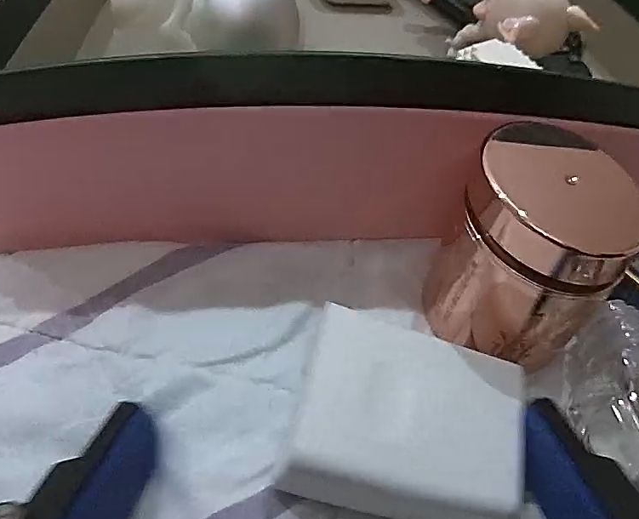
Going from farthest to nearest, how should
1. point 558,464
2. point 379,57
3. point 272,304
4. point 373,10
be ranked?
point 373,10
point 272,304
point 379,57
point 558,464

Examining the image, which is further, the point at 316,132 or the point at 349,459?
the point at 316,132

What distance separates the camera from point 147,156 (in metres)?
0.122

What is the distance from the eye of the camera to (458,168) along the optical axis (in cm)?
13.7

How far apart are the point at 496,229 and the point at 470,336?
33mm

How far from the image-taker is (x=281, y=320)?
0.439 feet

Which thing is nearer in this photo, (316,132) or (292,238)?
(316,132)

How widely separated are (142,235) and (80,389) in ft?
0.157

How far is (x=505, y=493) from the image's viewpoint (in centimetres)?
9.2

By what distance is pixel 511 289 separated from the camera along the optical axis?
0.111 m

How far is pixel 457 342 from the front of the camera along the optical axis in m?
0.132

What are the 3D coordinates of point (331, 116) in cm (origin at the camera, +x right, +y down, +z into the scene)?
(0.3, -3.4, 12.0)

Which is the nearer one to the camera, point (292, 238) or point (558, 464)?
point (558, 464)

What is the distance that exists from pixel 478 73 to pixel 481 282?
0.164 ft

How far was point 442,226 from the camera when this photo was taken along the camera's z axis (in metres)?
0.154

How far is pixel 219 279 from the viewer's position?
0.459ft

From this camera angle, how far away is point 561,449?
0.088 metres

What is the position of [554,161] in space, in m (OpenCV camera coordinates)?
(0.055, -0.023, 0.114)

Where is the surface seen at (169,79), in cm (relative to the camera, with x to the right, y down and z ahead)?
(-3.3, -4.0, 10.9)

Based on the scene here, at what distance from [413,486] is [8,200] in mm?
123

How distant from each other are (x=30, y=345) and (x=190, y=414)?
47 mm

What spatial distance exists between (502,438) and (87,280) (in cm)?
11.2

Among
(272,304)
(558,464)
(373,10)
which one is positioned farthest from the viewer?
(373,10)
